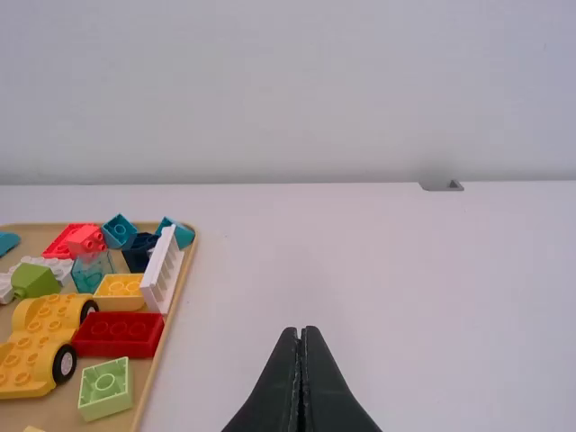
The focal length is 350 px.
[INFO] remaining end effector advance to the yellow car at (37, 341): 13.9 centimeters
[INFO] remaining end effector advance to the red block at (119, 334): 14.7 centimeters
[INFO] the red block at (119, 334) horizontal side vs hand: Left
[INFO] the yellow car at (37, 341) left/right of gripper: Left
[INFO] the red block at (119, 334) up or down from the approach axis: Down
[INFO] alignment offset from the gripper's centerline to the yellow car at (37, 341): 21.0 centimeters to the left, 14.0 centimeters down
